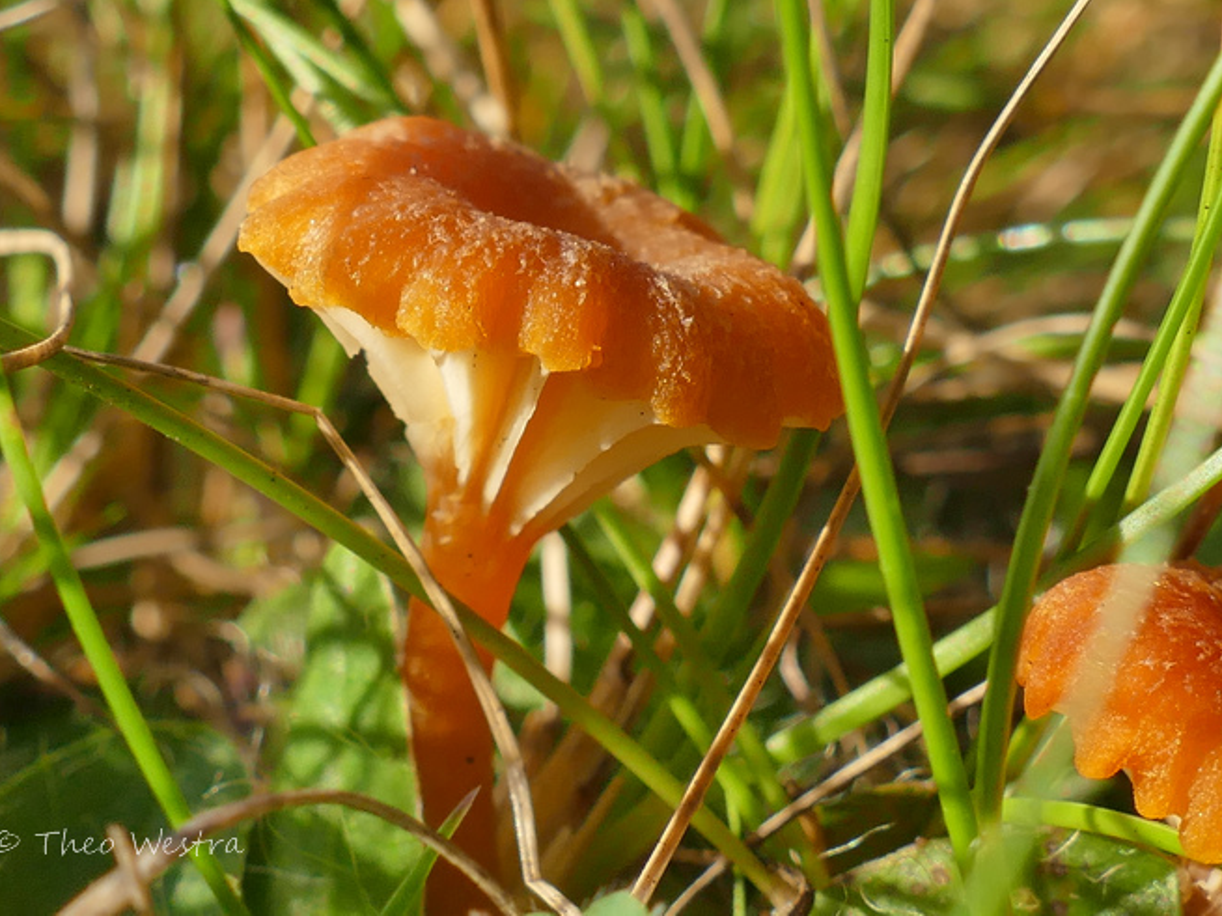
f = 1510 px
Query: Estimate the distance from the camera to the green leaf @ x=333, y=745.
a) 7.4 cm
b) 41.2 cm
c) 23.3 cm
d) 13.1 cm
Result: a) 7.4 cm
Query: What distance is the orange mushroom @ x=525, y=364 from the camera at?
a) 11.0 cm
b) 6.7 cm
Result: b) 6.7 cm
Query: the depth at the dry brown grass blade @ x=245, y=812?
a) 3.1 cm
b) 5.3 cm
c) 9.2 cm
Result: b) 5.3 cm
